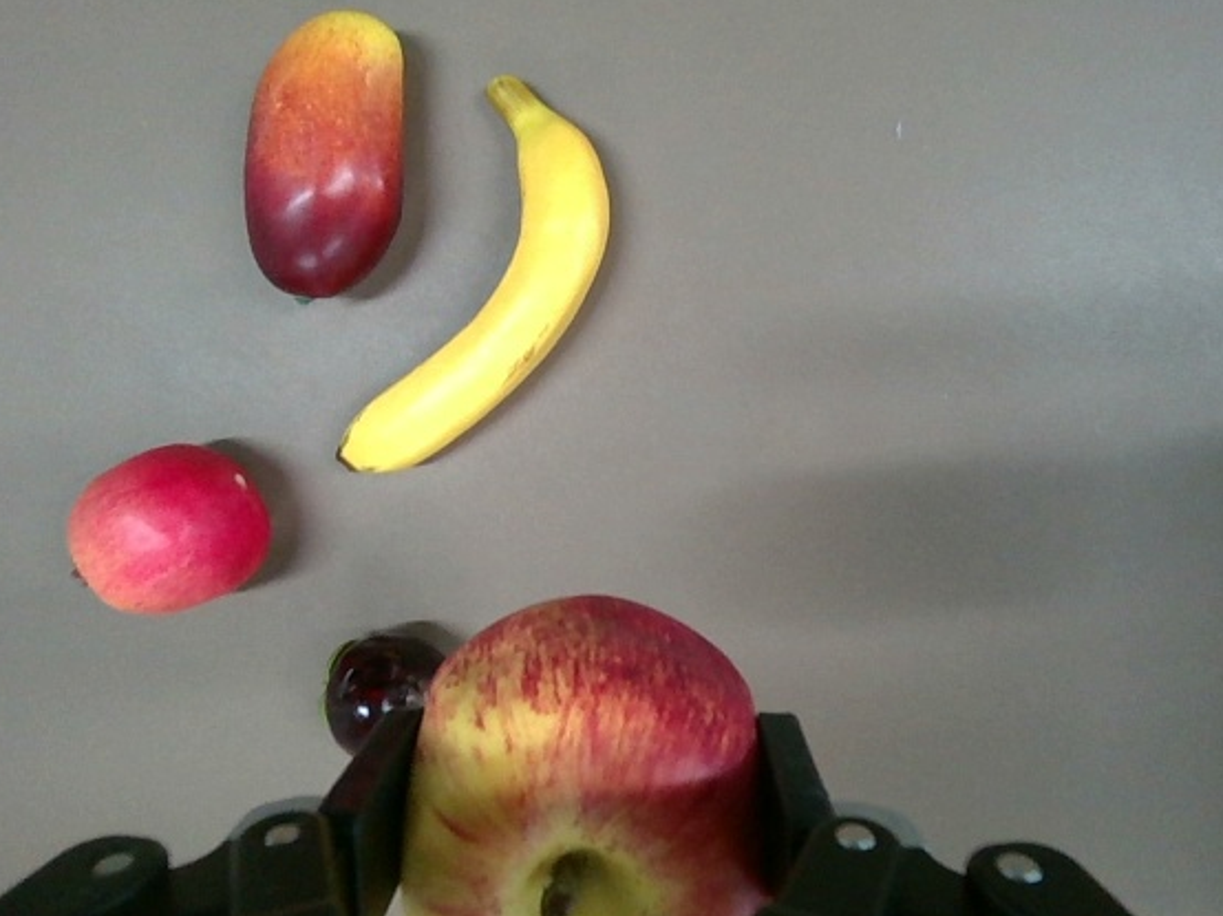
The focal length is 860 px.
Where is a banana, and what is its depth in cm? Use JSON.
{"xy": [475, 369], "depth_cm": 37.2}
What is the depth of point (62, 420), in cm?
42.2
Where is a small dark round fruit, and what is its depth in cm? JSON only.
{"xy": [383, 672], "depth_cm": 38.4}
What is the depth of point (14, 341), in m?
0.417
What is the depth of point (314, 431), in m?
0.417
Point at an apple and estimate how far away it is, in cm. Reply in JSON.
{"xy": [583, 804], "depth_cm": 12.9}
